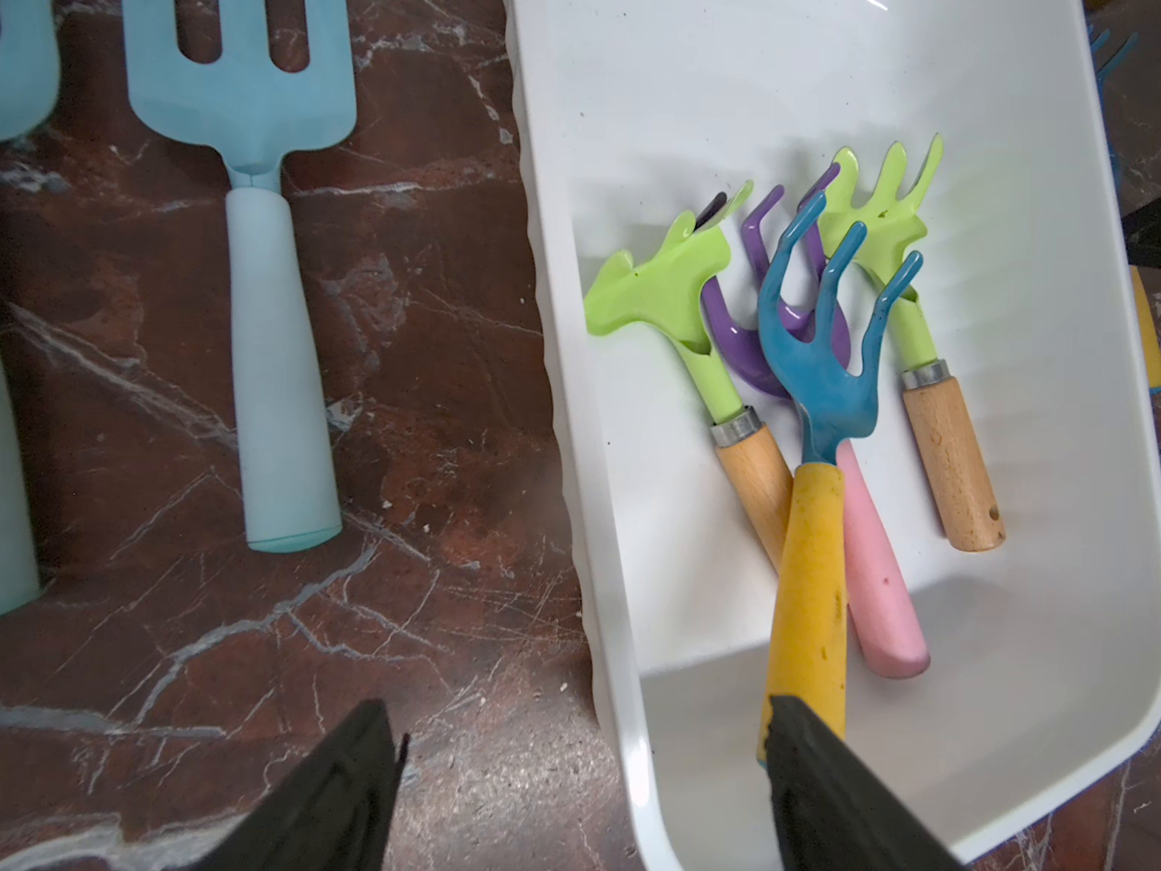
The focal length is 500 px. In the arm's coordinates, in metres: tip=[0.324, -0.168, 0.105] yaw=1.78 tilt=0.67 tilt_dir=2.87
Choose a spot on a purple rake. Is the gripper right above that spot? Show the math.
Purple rake: at (878, 584)
Spot straight below the gripper: (492, 619)
Offset right in the image ≈ 0.160 m
Offset up in the image ≈ 0.006 m
Image right, in the arm's axes = (cos(yaw), sin(yaw)) = (cos(1.78), sin(1.78)) = (-0.208, 0.978)
Image up, in the arm's axes = (-sin(yaw), cos(yaw)) = (-0.978, -0.208)
Move = offset right × image right + offset up × image up = 0.160 × (-0.208, 0.978) + 0.006 × (-0.978, -0.208) = (-0.039, 0.155) m
Goal = tip + move = (0.324, -0.168) + (-0.039, 0.155) = (0.285, -0.013) m
Distance to move = √((-0.039)² + 0.155²) = 0.160 m
Lined up (within 0.02 m)? 0.160 ≥ 0.02, so no
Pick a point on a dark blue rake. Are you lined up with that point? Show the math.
Dark blue rake: at (814, 554)
Spot straight below the gripper: (492, 619)
Offset right in the image ≈ 0.107 m
Offset up in the image ≈ 0.022 m
Image right, in the arm's axes = (cos(yaw), sin(yaw)) = (cos(1.78), sin(1.78)) = (-0.208, 0.978)
Image up, in the arm's axes = (-sin(yaw), cos(yaw)) = (-0.978, -0.208)
Move = offset right × image right + offset up × image up = 0.107 × (-0.208, 0.978) + 0.022 × (-0.978, -0.208) = (-0.044, 0.100) m
Goal = tip + move = (0.324, -0.168) + (-0.044, 0.100) = (0.280, -0.068) m
Distance to move = √((-0.044)² + 0.100²) = 0.109 m
Lined up (within 0.02 m)? 0.109 ≥ 0.02, so no
